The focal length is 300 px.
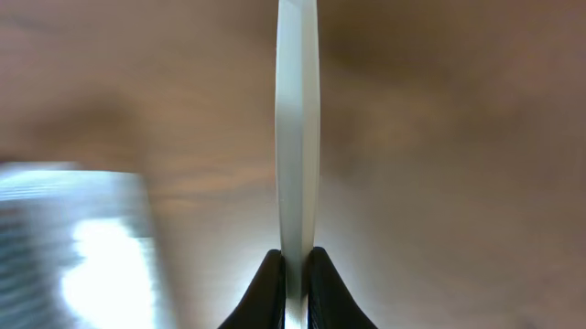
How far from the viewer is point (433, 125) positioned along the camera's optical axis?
0.25 meters

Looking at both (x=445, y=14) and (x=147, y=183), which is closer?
(x=445, y=14)

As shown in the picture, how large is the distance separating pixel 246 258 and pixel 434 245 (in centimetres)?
16.5

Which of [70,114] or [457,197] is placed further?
[70,114]

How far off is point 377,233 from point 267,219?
0.10 m

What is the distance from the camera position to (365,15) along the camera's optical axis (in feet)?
0.81

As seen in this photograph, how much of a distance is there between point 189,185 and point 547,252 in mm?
310

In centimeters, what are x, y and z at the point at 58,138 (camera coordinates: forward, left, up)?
(28.4, 22.4, 2.4)

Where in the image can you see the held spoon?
(298, 137)

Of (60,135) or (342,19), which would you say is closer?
(342,19)

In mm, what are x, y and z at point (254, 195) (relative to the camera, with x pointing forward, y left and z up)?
(266, 32, -29)

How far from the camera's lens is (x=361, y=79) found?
0.819 ft

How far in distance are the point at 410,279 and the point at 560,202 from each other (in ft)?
0.44

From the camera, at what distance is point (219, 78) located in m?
0.26

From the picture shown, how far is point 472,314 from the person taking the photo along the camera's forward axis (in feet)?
0.83

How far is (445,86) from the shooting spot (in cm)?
24.3

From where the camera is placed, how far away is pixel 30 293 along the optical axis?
0.28 meters

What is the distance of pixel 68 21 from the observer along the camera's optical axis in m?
0.28
